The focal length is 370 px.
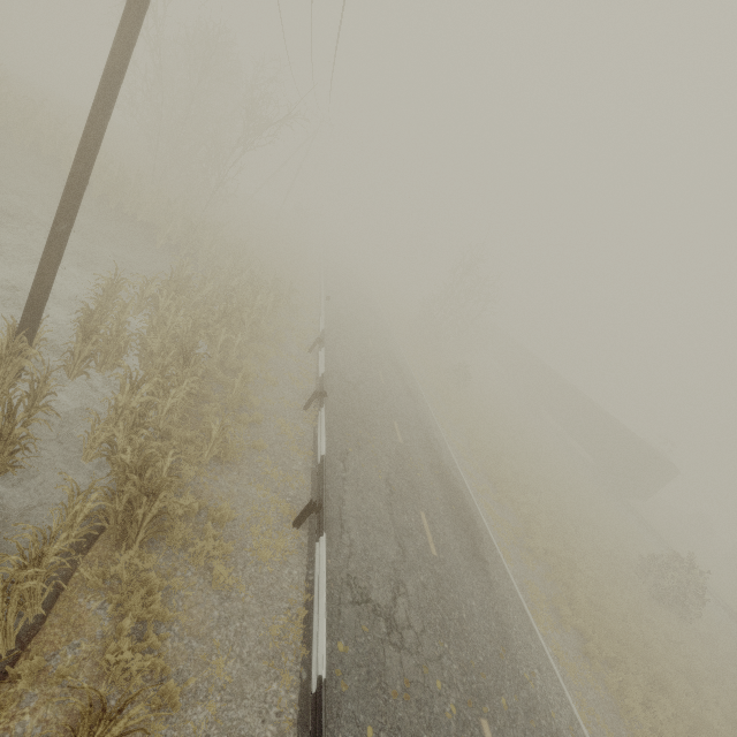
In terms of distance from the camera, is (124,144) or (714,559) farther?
(714,559)

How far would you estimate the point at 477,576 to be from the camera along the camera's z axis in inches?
421

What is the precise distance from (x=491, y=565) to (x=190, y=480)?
9.46 m

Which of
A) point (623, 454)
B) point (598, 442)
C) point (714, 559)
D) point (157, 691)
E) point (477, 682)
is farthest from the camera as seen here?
point (714, 559)

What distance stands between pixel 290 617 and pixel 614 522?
27.0 meters

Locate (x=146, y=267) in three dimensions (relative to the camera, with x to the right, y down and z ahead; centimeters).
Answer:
(-899, -409, 1495)

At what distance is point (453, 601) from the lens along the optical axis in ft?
30.1

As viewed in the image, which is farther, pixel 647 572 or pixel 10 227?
pixel 647 572

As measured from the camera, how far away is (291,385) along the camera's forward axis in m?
13.8

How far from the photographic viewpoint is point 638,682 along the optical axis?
1186 centimetres

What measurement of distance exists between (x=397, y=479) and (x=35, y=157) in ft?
71.2

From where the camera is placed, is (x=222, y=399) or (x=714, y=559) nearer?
(x=222, y=399)

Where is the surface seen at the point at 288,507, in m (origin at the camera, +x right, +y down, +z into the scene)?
(-1.89, 3.27, 8.70)

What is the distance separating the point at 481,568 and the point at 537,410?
31888 millimetres

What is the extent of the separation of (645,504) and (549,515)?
28.3m

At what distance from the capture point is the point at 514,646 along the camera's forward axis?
9.28 m

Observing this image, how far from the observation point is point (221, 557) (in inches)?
268

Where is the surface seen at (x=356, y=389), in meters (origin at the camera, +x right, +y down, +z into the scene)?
(-0.54, 0.96, 16.53)

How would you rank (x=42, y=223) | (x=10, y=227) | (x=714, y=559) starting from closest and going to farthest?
(x=10, y=227), (x=42, y=223), (x=714, y=559)

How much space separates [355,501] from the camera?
33.3 ft
